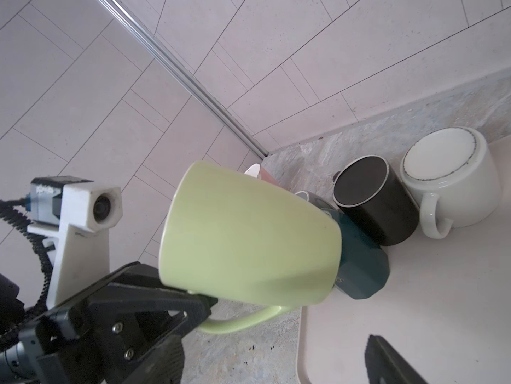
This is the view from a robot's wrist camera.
Would pulling the white mug at (448, 171) toward the green mug at (250, 246) mean dragging it to the left in the image?
Yes.
After img = np.flipud(img), which side of the green mug at (250, 246) is the white mug at (448, 171) on, right or left?
Right.
If you crop this photo a little at a time from the bottom edge, which of the green mug at (250, 246) or the white mug at (448, 171) gets cut off first?
The green mug.
